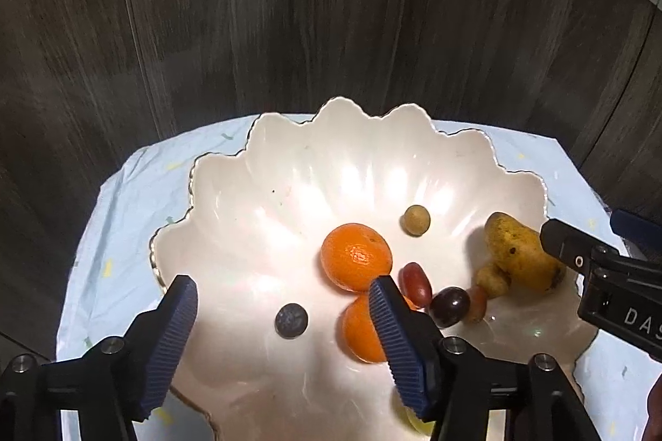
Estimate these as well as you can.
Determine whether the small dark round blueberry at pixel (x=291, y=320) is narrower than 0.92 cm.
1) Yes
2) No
2)
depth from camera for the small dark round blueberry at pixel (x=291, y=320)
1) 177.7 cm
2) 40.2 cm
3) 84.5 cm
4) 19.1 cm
4)
